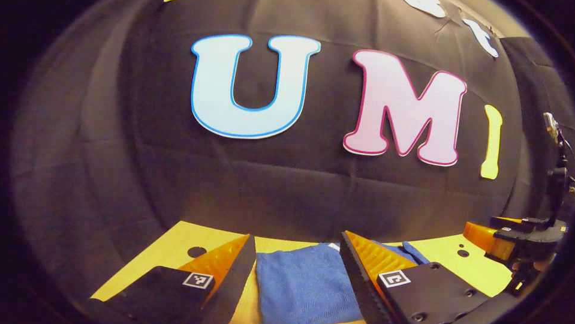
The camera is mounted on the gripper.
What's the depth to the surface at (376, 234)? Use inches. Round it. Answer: Looks like 19 in.
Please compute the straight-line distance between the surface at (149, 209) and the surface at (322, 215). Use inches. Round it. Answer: Somewhere around 22 in.
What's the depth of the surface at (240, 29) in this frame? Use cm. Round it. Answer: Depth: 35 cm.
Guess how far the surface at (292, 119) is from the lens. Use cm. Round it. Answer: Around 40 cm.
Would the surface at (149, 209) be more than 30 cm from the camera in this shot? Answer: yes
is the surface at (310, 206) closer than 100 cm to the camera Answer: yes
